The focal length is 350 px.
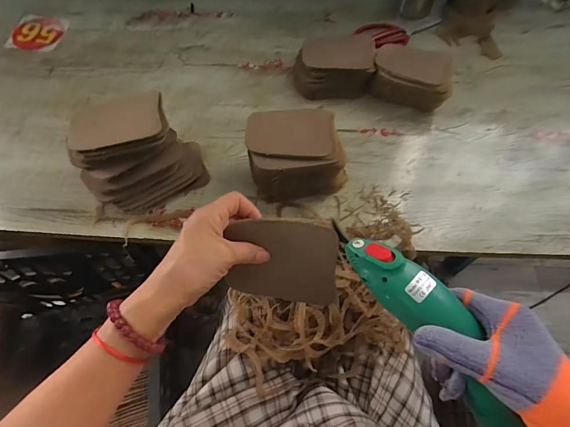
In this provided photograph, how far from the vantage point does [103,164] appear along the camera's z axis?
0.443m

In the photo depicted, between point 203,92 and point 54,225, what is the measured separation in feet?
1.091

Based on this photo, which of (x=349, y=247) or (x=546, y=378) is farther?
(x=349, y=247)

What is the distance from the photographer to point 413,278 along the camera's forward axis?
0.278m

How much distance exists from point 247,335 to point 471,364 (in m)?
0.262

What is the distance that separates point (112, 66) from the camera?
68.2 cm

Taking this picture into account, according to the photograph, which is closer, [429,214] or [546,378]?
[546,378]

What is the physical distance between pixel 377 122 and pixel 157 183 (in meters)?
0.381

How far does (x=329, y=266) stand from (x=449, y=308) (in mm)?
108

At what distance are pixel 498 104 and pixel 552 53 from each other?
0.218m

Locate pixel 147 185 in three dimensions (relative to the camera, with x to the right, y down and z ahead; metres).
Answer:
(-0.192, -0.039, 0.490)

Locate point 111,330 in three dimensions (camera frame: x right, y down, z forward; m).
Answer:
(-0.135, 0.091, 0.273)

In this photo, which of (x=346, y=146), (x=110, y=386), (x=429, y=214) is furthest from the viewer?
(x=346, y=146)

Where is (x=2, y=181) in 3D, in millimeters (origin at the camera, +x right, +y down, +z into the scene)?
(-431, -48, 536)

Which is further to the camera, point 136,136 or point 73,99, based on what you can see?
point 73,99

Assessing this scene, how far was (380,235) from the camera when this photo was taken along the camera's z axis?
49.1 centimetres

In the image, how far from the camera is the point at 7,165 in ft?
1.829

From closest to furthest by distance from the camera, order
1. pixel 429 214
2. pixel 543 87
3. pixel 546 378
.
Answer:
pixel 546 378, pixel 429 214, pixel 543 87

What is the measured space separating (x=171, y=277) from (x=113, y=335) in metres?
0.060

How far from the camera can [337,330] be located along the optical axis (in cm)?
41.7

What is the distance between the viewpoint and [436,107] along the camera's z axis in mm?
609

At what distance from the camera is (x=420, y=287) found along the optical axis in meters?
0.273

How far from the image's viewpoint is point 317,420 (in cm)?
38.3
